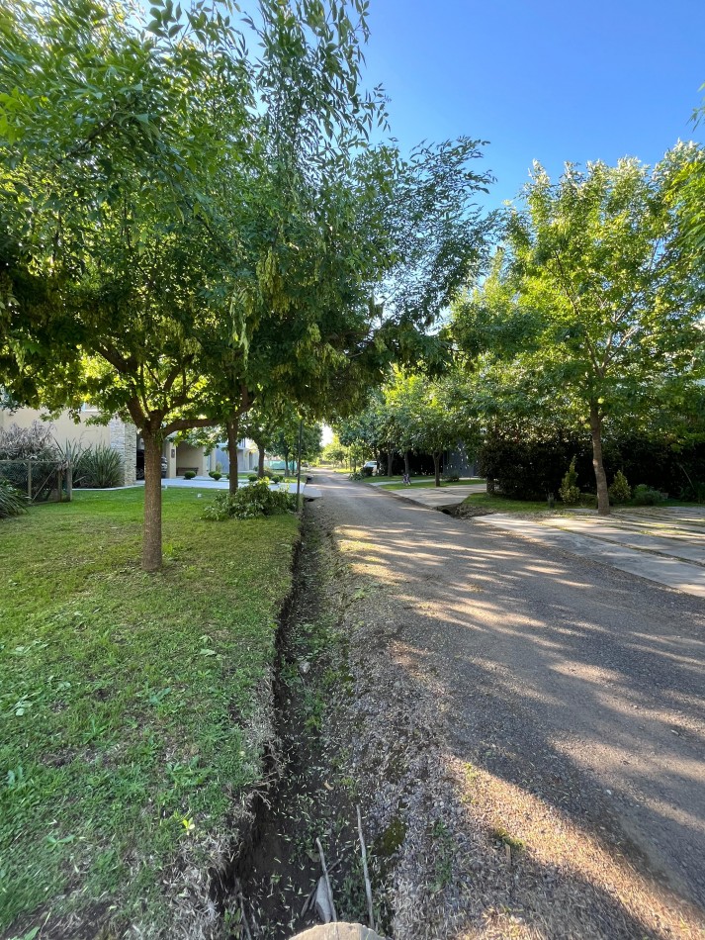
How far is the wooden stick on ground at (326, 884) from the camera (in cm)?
201.6
